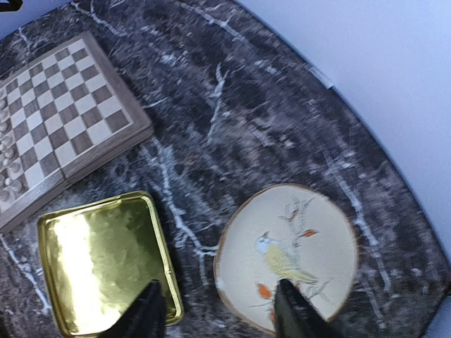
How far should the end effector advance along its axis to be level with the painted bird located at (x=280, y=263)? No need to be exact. Roughly 15 centimeters.
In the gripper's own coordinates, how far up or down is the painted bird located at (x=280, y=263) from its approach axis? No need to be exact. Down by 15 centimeters.
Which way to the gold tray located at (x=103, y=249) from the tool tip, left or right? Left.
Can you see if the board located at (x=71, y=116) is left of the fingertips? Yes.
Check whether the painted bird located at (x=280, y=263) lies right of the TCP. Yes.
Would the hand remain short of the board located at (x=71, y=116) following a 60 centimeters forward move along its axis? No.
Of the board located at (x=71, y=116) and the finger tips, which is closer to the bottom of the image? The finger tips.
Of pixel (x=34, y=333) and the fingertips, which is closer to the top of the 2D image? The fingertips.
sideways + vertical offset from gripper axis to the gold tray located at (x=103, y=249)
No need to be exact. Left by 15 centimeters / down by 12 centimeters.
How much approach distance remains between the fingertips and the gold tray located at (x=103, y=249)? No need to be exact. Roughly 14 centimeters.
